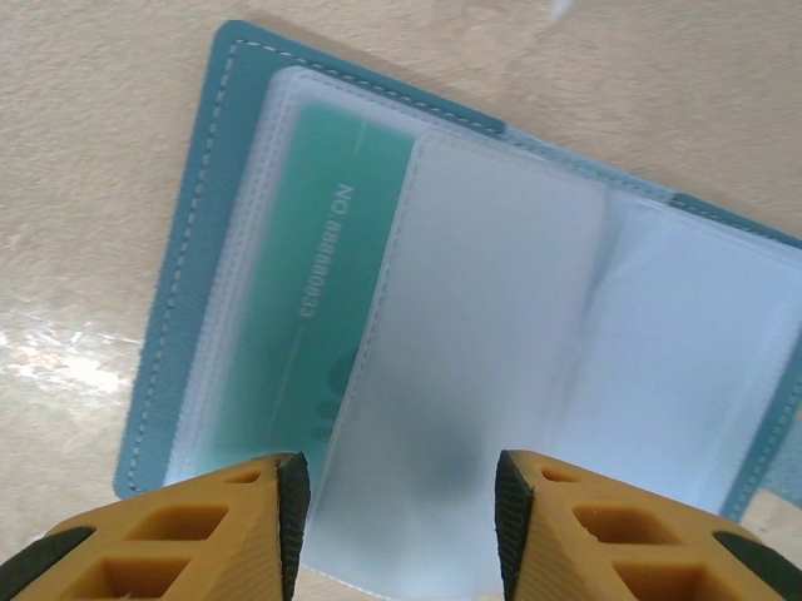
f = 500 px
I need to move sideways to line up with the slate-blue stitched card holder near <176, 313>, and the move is 5 centimetres to the left.
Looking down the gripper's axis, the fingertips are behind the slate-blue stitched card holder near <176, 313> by 2 centimetres.
